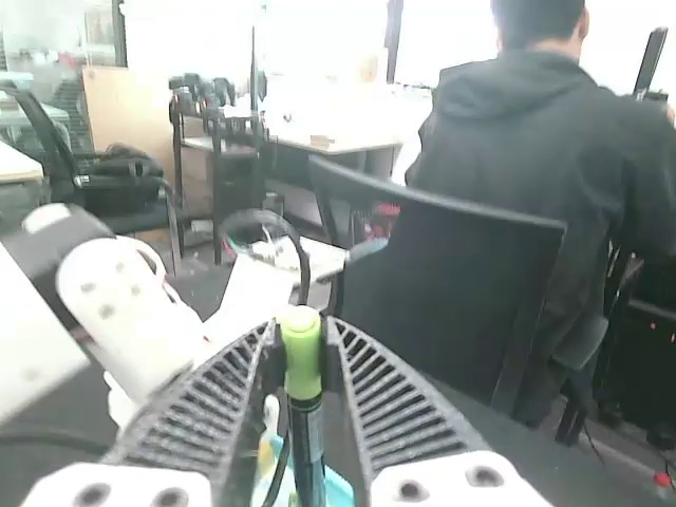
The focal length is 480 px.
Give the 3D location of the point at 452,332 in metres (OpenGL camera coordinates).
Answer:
(0.186, -0.130, -0.736)

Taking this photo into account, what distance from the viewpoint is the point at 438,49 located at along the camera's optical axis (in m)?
2.64

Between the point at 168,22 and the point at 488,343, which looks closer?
the point at 488,343

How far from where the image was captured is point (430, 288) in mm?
734

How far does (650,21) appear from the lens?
181.5cm

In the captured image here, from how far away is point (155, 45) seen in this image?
8.772 feet

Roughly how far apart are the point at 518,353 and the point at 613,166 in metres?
0.29

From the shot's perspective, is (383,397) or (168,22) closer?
(383,397)

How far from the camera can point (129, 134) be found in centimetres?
216.3

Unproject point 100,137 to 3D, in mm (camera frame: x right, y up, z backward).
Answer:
(-1000, 477, -2100)

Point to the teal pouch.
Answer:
(336, 494)

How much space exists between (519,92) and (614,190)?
0.19m

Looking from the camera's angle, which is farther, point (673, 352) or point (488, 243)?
point (673, 352)

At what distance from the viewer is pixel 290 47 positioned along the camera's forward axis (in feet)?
10.38

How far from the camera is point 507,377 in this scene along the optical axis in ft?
2.34

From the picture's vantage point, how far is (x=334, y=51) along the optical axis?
9.831 feet

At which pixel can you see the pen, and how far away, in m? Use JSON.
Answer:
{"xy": [301, 354], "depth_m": 0.123}

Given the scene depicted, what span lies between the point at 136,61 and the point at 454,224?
8.339 feet

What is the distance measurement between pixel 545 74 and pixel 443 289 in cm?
34.4
